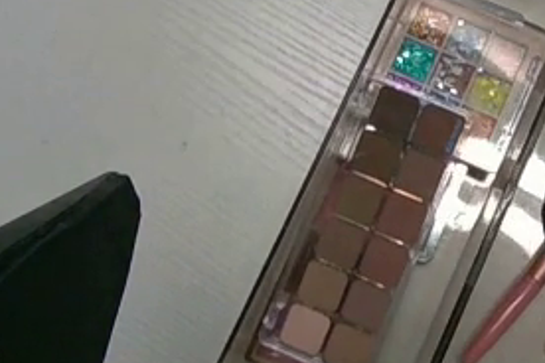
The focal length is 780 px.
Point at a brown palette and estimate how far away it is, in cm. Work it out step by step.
Position in the image: (378, 206)
Endpoints: (316, 360), (423, 104)
Span in pixels = √((423 - 316)² + (360 - 104)²) = 277 px
True span ≈ 12.7 cm
Distance from the camera = focal length · true span / span in pixels = 780 · 12.7 / 277 = 35.8 cm
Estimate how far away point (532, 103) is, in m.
0.365
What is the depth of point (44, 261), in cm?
10.8
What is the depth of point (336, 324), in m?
0.349
